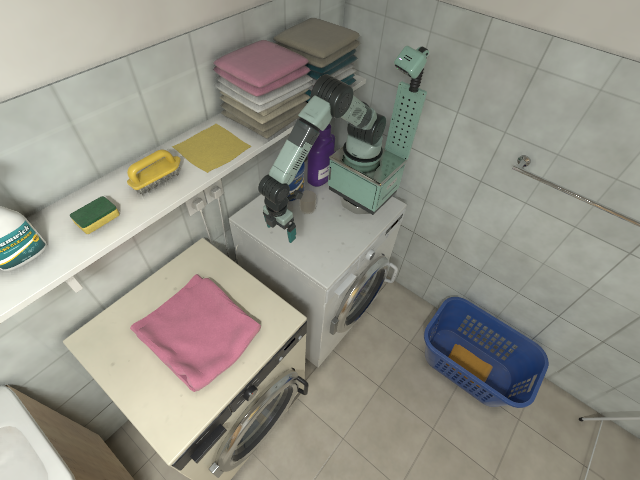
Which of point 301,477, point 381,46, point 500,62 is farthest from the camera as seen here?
point 301,477

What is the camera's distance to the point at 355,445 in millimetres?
1859

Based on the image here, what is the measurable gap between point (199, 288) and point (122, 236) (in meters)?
0.474

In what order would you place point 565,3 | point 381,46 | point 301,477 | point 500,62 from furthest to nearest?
point 301,477 → point 381,46 → point 500,62 → point 565,3

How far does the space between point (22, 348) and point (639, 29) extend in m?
2.044

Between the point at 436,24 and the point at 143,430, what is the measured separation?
5.438ft

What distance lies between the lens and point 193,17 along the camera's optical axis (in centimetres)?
106.6

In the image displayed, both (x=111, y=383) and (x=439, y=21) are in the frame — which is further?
(x=439, y=21)

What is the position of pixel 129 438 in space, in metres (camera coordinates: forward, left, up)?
(1.836, 0.931, -0.970)

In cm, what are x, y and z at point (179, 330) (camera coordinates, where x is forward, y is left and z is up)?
(128.1, 47.9, -30.9)

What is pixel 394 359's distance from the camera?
214.5cm

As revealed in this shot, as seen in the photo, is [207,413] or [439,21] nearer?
[207,413]

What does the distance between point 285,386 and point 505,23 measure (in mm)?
1482

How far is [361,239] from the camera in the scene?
5.220ft

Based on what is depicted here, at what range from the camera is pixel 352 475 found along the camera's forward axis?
1779 millimetres

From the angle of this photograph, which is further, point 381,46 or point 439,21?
point 381,46

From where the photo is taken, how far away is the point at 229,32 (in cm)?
117.7

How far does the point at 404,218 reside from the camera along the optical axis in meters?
2.072

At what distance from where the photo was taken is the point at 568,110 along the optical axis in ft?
4.131

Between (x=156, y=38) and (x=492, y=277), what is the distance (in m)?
1.762

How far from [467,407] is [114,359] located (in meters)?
1.720

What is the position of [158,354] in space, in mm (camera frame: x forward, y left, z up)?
(1199, 515, -365)

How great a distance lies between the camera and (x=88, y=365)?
1.210 m
